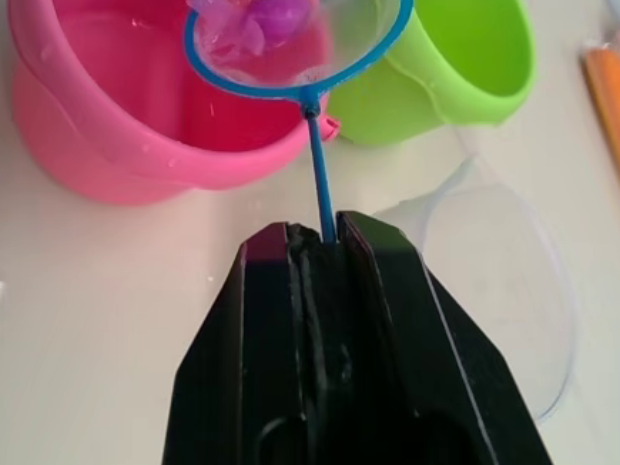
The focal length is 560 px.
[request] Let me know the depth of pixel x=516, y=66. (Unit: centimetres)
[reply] 31.0
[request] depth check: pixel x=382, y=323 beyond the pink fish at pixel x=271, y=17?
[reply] no
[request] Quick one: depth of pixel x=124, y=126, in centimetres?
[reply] 16.4
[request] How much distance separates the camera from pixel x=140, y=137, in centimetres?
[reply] 16.6
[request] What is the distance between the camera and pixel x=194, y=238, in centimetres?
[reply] 26.8
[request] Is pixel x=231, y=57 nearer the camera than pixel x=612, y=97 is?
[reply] yes
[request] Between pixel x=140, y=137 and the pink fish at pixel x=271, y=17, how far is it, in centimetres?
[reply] 5.9
